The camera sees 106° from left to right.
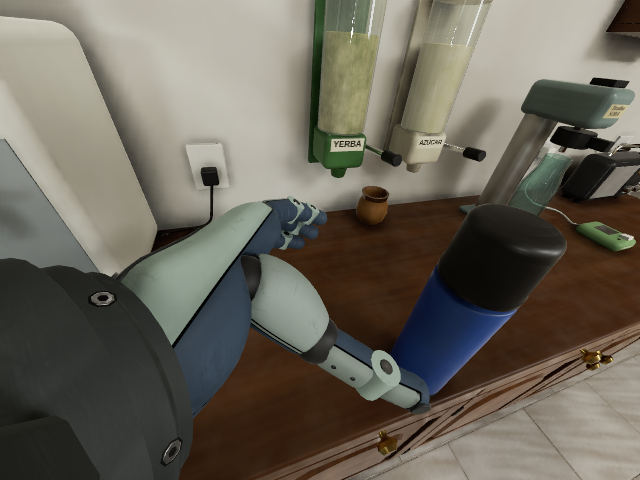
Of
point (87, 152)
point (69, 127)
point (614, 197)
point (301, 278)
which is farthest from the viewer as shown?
point (614, 197)

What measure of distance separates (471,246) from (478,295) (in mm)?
43

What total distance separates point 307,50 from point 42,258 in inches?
20.50

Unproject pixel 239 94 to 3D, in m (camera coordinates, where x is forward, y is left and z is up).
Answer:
(0.462, 0.153, 0.277)

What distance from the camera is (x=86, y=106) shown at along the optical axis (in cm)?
33.7

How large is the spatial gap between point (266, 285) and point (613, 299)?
2.482 feet

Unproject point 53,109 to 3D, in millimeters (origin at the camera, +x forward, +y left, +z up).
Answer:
(273, 299, 147)

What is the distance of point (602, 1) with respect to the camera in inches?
22.27

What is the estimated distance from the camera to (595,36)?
0.616 m

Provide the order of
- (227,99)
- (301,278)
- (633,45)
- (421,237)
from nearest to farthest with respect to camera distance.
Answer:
(301,278)
(227,99)
(421,237)
(633,45)

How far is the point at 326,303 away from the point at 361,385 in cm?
34.9

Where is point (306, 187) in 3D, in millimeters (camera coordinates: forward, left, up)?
(630, 35, 136)

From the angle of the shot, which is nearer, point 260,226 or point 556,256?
point 260,226

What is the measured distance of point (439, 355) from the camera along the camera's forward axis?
25.9cm

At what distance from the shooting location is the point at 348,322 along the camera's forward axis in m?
0.411

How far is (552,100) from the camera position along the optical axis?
1.687ft

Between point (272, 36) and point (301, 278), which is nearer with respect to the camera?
point (301, 278)

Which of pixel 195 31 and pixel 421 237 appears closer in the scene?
pixel 195 31

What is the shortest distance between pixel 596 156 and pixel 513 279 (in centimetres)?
98.7

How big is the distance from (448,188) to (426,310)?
0.667 meters

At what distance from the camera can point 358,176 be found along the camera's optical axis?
65.8 cm

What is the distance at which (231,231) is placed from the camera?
86 millimetres

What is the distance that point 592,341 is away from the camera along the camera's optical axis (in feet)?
1.378
